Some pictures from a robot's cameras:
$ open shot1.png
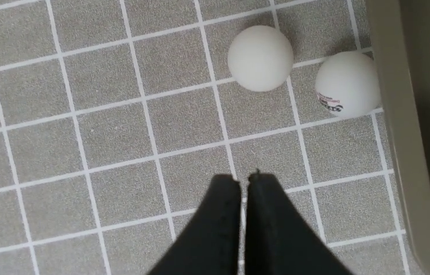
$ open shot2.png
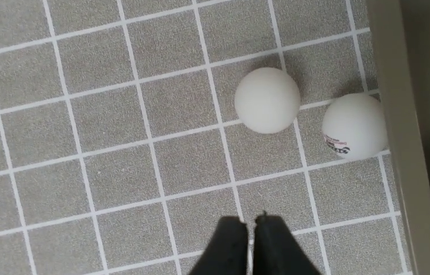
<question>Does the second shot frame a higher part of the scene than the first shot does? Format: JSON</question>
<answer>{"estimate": "yes"}</answer>
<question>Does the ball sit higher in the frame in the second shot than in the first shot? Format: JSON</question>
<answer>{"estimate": "no"}</answer>
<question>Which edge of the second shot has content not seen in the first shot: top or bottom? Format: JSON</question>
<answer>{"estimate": "top"}</answer>
